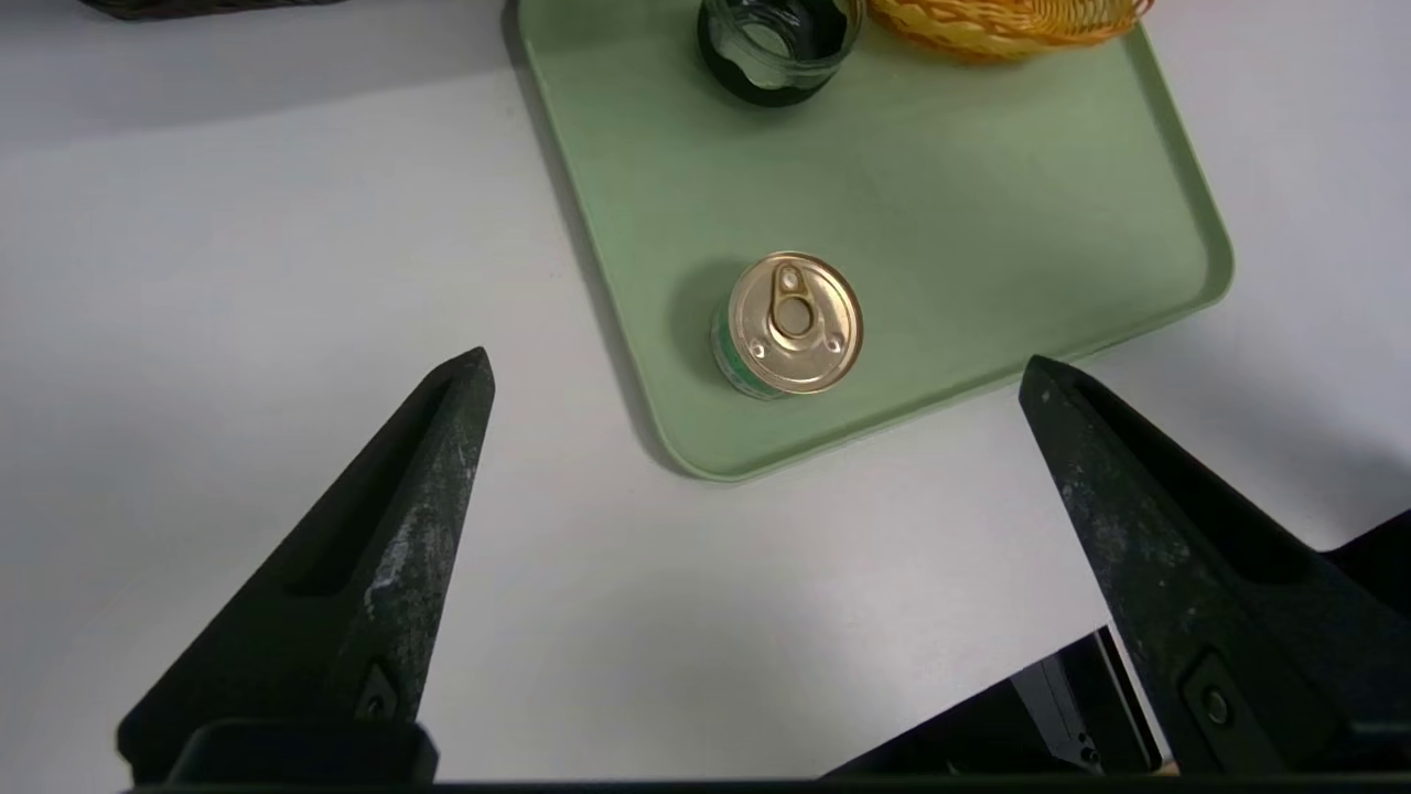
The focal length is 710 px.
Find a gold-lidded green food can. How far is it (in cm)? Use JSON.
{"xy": [786, 326], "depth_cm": 32.1}
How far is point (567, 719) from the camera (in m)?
0.304
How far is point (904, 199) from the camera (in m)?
0.388
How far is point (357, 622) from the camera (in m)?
0.073
